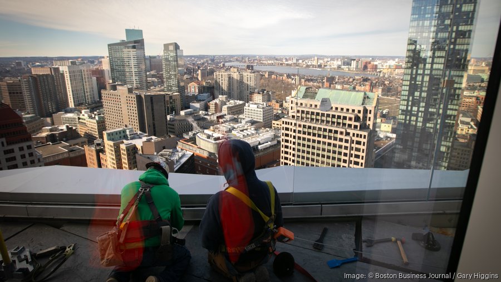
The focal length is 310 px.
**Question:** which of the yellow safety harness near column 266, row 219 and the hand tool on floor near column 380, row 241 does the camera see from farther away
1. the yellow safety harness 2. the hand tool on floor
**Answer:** 2

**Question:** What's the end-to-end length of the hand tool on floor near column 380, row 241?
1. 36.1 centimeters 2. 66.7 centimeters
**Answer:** 1

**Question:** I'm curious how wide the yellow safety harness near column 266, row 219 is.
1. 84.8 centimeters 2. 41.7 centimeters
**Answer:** 2

